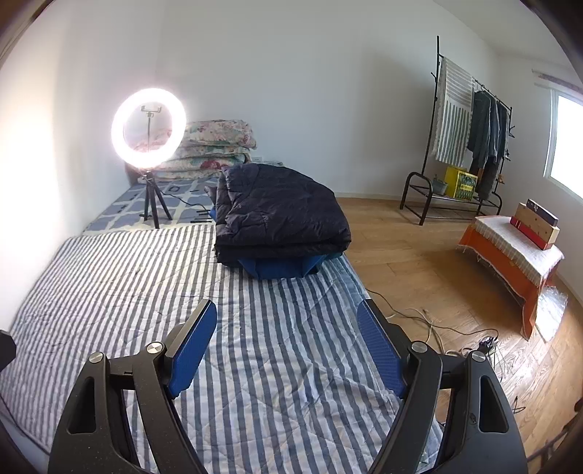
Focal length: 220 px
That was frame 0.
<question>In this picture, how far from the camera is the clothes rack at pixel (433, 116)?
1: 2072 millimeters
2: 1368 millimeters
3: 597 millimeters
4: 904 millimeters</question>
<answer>2</answer>
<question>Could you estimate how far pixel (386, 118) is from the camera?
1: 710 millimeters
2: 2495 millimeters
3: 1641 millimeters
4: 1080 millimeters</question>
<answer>3</answer>
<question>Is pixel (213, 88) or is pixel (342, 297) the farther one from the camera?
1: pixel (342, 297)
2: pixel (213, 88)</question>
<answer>2</answer>
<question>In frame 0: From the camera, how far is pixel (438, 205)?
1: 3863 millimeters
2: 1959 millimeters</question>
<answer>2</answer>
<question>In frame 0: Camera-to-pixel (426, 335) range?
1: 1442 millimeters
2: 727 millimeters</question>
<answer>2</answer>
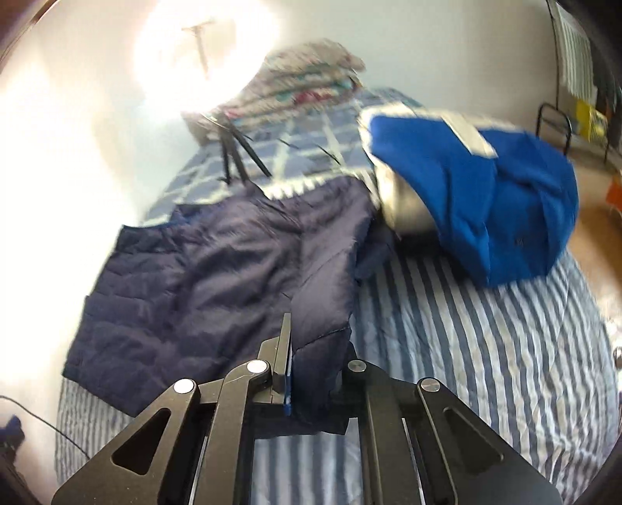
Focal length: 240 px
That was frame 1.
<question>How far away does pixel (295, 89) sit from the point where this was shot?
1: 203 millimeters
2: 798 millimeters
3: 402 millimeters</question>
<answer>2</answer>
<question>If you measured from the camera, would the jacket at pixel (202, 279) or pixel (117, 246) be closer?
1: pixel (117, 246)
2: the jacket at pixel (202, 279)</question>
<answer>2</answer>
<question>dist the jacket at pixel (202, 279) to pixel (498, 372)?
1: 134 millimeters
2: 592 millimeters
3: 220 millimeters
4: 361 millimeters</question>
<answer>4</answer>
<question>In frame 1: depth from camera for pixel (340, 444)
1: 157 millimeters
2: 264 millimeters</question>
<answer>1</answer>
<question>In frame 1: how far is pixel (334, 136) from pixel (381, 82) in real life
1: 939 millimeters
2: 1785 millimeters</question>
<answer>1</answer>
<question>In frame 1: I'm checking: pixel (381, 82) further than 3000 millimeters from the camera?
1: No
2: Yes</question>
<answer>1</answer>
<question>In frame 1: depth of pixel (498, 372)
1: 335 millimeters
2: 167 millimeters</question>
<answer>2</answer>
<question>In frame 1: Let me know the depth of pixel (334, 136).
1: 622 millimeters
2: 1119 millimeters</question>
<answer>1</answer>
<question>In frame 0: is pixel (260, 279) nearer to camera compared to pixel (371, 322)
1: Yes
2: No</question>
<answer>2</answer>
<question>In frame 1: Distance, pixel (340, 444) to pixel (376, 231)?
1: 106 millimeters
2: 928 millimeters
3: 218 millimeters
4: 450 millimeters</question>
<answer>3</answer>
